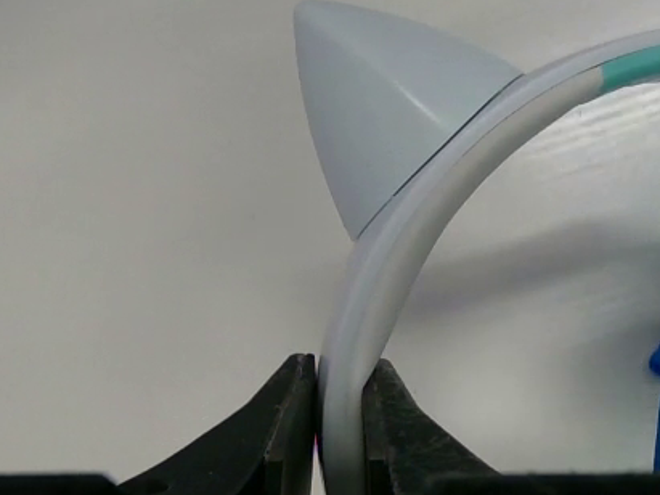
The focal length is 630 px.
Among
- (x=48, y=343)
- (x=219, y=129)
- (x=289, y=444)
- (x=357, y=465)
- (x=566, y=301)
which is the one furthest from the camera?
(x=48, y=343)

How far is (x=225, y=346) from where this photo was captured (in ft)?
0.968

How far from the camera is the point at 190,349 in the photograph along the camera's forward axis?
0.986 feet

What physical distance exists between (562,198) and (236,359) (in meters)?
0.161

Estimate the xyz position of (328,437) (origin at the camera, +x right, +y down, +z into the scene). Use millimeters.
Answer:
(0, 37, 121)

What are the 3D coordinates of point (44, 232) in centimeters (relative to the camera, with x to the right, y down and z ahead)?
(-14.6, -0.7, 33.0)

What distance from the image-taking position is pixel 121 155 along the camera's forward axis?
319 millimetres

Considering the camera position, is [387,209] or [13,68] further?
[13,68]

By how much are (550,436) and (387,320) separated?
6.32 inches

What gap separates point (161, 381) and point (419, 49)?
0.226 m

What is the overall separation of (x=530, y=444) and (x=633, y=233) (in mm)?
94

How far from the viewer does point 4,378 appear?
33.3cm

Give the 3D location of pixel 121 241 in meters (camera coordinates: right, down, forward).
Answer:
(-0.102, -0.002, 0.316)

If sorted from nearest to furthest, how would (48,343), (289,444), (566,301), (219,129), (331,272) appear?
(289,444)
(566,301)
(331,272)
(219,129)
(48,343)

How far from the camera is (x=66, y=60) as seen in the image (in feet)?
1.090

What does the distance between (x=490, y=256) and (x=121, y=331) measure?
7.16 inches

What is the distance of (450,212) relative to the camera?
121mm

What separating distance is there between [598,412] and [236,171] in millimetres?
190

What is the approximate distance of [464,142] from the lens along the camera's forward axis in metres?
0.119

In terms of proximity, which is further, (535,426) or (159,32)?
(159,32)

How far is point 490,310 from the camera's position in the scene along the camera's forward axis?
10.17 inches

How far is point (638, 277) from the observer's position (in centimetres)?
24.1

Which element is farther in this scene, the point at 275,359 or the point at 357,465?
the point at 275,359
